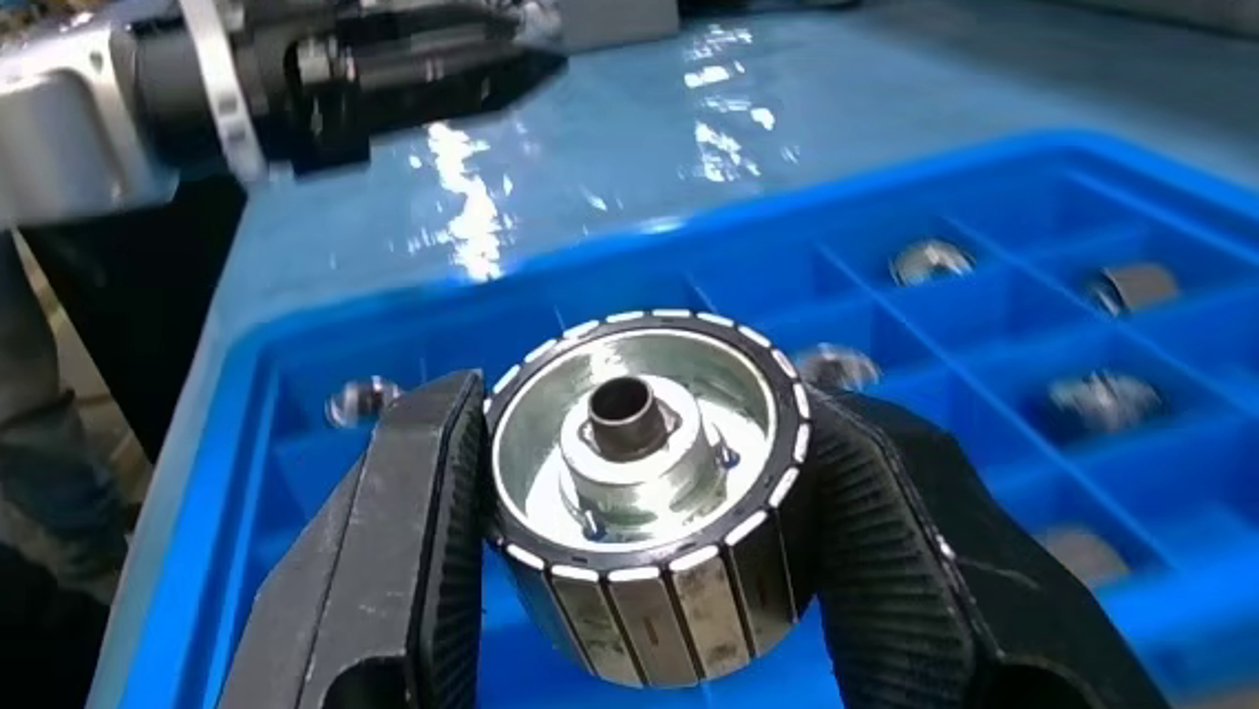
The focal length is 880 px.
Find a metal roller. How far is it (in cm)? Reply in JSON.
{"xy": [652, 431], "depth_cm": 8.3}
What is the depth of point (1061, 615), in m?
0.061
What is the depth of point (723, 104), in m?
0.596
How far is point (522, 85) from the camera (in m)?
0.290
